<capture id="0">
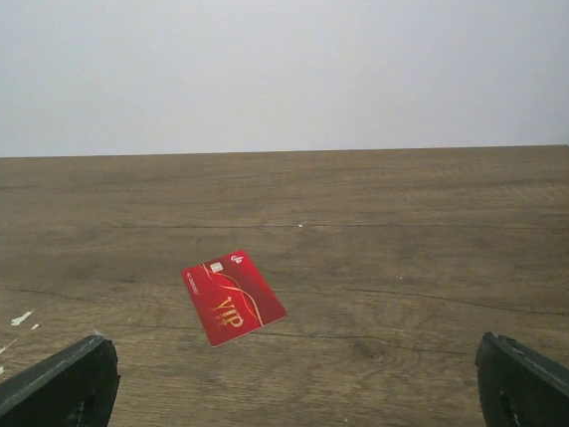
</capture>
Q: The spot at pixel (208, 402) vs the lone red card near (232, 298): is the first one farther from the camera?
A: No.
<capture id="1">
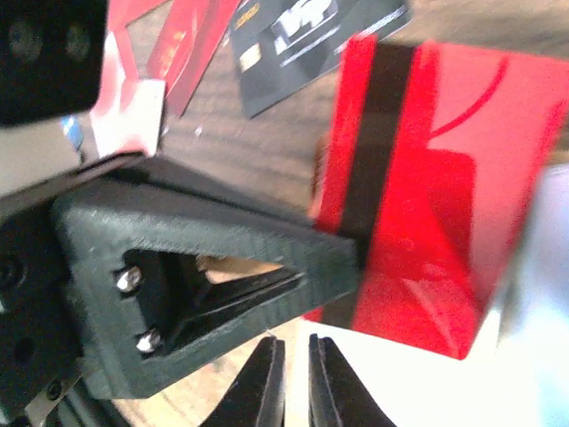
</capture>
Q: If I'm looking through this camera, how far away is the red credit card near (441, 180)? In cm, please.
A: Roughly 10.0 centimetres.
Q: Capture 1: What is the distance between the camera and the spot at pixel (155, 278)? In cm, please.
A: Roughly 11.7 centimetres.
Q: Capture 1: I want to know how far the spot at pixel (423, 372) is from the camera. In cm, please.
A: Roughly 12.8 centimetres.
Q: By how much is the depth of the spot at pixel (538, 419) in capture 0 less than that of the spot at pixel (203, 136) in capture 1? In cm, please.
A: 13.8 centimetres.
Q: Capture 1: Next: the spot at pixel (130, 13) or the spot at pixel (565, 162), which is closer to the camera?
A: The spot at pixel (565, 162).
